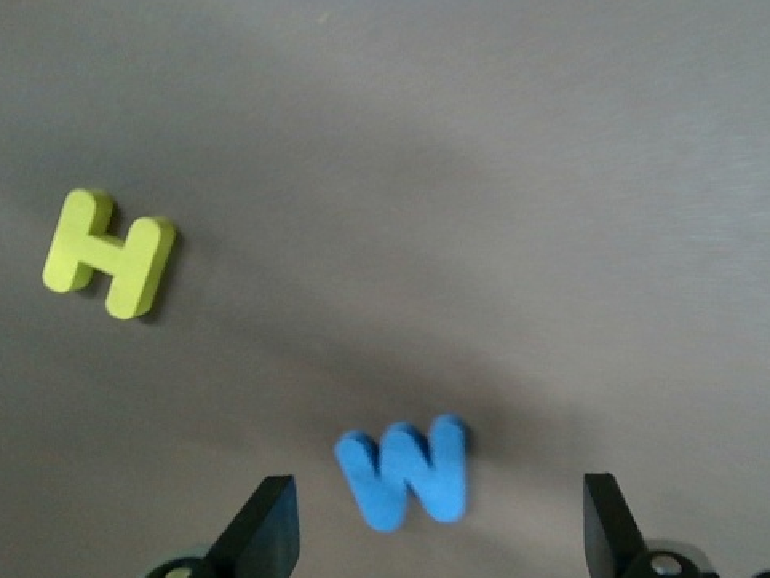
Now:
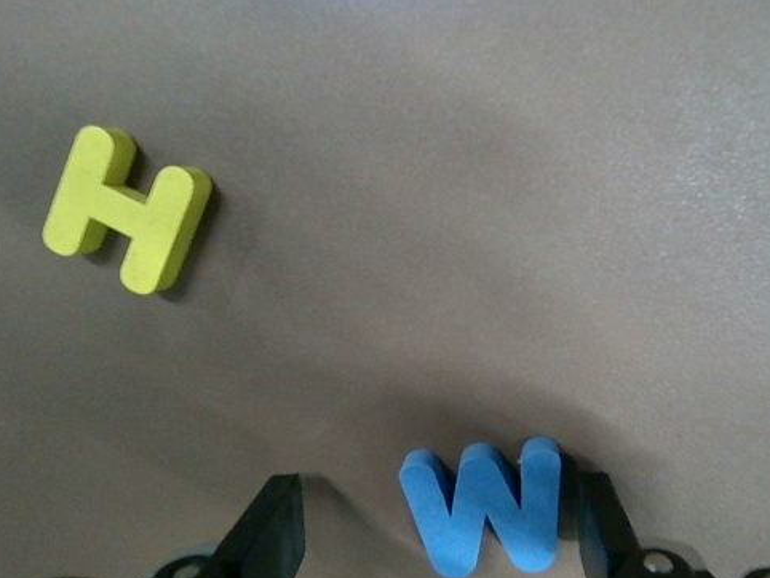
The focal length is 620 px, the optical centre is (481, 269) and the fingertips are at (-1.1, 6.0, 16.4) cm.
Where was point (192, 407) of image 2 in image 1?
[168, 408]
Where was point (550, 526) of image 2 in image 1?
[457, 484]
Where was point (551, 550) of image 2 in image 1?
[459, 503]
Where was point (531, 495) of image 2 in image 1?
[442, 461]
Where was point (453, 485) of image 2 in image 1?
[379, 456]
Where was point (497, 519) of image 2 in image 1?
[415, 481]
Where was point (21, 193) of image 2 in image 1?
[23, 244]
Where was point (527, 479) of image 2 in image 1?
[439, 448]
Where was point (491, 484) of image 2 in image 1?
[409, 454]
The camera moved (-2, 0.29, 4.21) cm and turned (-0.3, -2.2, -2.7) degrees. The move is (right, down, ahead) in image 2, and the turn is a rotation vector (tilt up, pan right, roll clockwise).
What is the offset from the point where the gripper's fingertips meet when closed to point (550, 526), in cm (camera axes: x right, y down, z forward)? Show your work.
Same point in image 1: (457, 484)
Lens distortion: small
Corrected for the turn = (457, 484) rotated by (0.3, 2.2, 2.7) degrees = (471, 479)
Disparity in x = 471 - 550 = -79 px
Pixels from centre = 471 - 481 = -10 px
Depth = (focal length * move right - pixels from centre * move ahead) / disparity = (620 * (-2) - (-10) * 4.21) / (-79) = (-1240 - (-42.1)) / (-79) = -1197.9 / (-79) = 15.2 cm
Right of the camera = (x - centre x) * depth / focal length = (550 - 481) * 15.2 / 620 = 1.7 cm
Down from the camera = (y - centre y) * depth / focal length = (526 - 269) * 15.2 / 620 = 6.3 cm
Offset = (right, down, depth) - fingertips = (1.7, 6.3, 15.2) - (-1.1, 6.0, 16.4) = (2.8, 0.3, -1.2) cm
Between the fingers? maybe
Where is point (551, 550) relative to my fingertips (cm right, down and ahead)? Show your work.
Same point in image 1: (459, 503)
Lens distortion: small
Corrected for the turn = (459, 503) rotated by (0.3, 2.2, 2.7) degrees = (472, 498)
Disparity in x = 472 - 551 = -79 px
Pixels from centre = 472 - 481 = -9 px
Depth = (focal length * move right - pixels from centre * move ahead) / disparity = (620 * (-2) - (-9) * 4.21) / (-79) = (-1240 - (-37.89)) / (-79) = -1202.11 / (-79) = 15.2 cm
Right of the camera = (x - centre x) * depth / focal length = (551 - 481) * 15.2 / 620 = 1.7 cm
Down from the camera = (y - centre y) * depth / focal length = (550 - 269) * 15.2 / 620 = 6.9 cm
Offset = (right, down, depth) - fingertips = (1.7, 6.9, 15.2) - (-1.1, 6.0, 16.4) = (2.8, 0.9, -1.2) cm
Between the fingers? maybe
